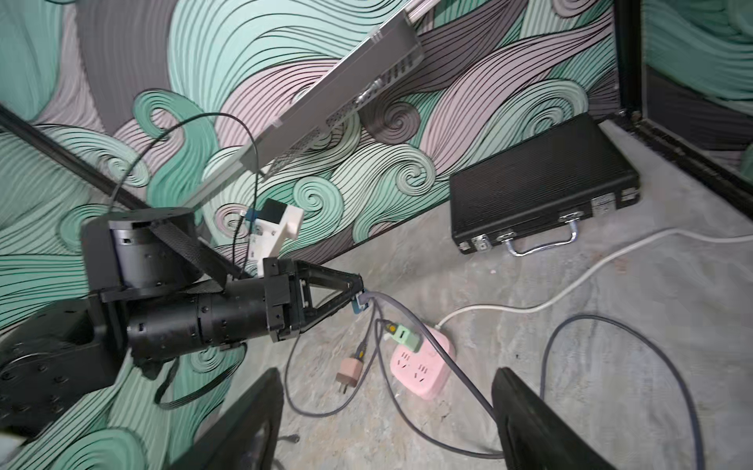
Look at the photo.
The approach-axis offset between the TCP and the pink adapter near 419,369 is 23 cm.
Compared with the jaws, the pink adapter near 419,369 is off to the right.
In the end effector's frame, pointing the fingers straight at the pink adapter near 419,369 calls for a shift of 6 cm right and 30 cm down.
